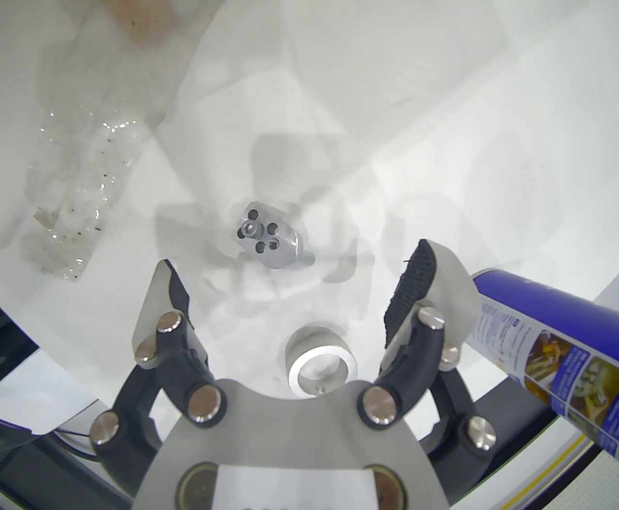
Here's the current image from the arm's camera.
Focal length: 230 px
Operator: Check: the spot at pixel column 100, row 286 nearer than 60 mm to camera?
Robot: no
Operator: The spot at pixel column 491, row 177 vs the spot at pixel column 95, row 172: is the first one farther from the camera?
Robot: yes
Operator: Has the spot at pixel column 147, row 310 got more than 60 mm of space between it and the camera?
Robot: yes
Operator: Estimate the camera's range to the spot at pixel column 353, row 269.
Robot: In camera coordinates, the spot at pixel column 353, row 269 has a depth of 161 mm.
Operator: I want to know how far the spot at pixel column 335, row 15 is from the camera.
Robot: The distance from the camera to the spot at pixel column 335, row 15 is 125 mm.
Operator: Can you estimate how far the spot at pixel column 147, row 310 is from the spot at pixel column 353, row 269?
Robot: The distance separating the spot at pixel column 353, row 269 and the spot at pixel column 147, row 310 is roughly 121 mm.
